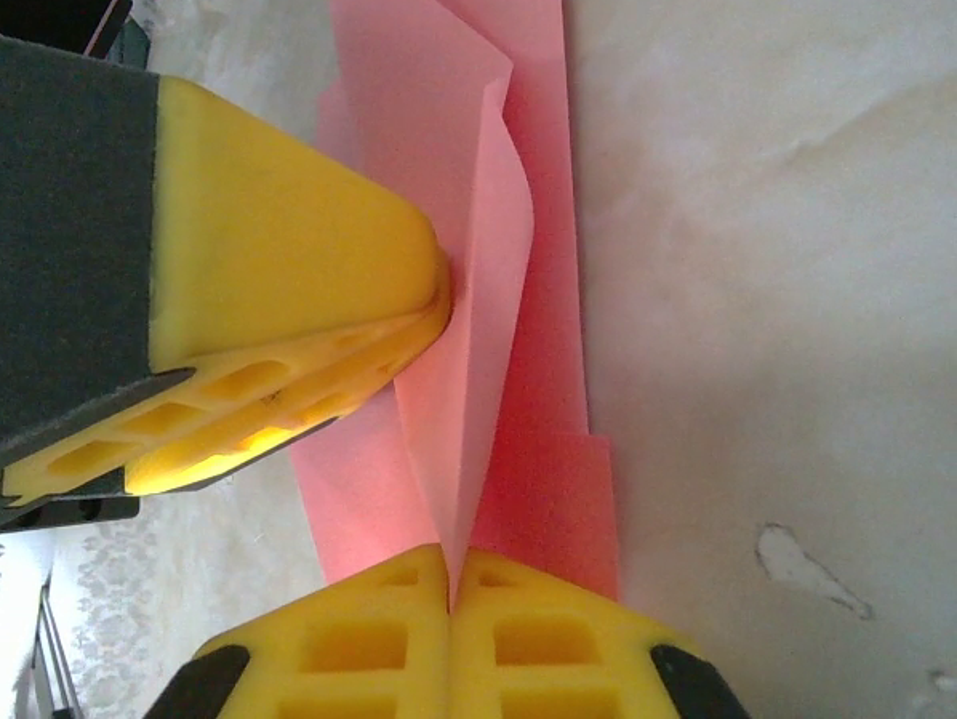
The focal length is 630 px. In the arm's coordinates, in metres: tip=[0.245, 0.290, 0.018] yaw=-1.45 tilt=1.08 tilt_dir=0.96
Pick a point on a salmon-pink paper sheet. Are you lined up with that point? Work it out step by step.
Salmon-pink paper sheet: pixel (447, 109)
Where the gripper would land if lowered straight down: (510, 570)
Gap right in the image: about -0.012 m
Gap up in the image: about 0.084 m
Image right, in the arm's axes = (cos(yaw), sin(yaw)) = (cos(-1.45), sin(-1.45)) = (0.121, -0.993)
Image up, in the arm's axes = (-sin(yaw), cos(yaw)) = (0.993, 0.121)
Move = gap right * image right + gap up * image up = -0.012 * (0.121, -0.993) + 0.084 * (0.993, 0.121) = (0.082, 0.022) m
Target = tip + move = (0.245, 0.290) + (0.082, 0.022) = (0.327, 0.312) m
Length of the move = sqrt(0.082^2 + 0.022^2) = 0.085 m
Lined up (within 0.02 m)? 0.085 >= 0.02, so no
